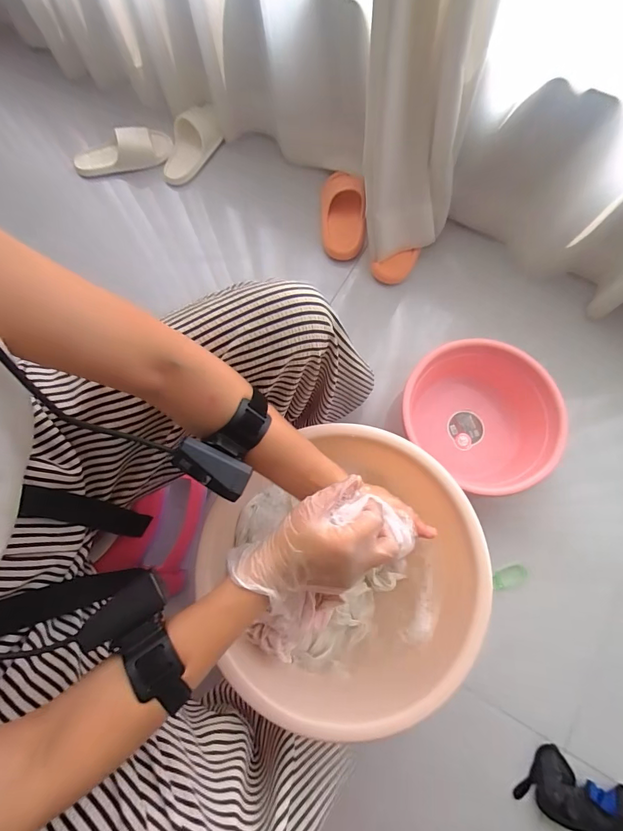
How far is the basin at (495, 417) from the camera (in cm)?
80.1
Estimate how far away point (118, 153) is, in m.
0.979
